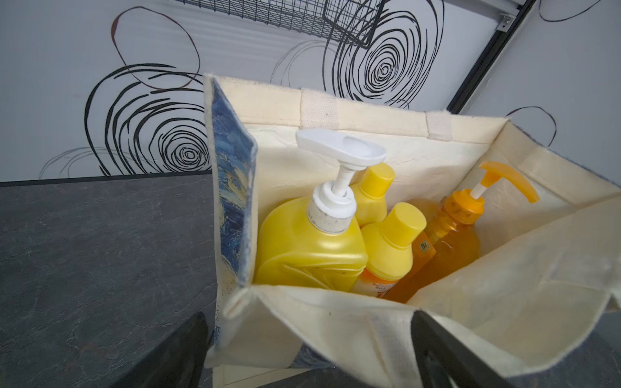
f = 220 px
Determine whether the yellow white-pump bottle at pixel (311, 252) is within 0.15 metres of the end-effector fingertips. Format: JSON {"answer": true}
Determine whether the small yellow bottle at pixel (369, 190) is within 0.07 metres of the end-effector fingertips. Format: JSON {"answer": false}
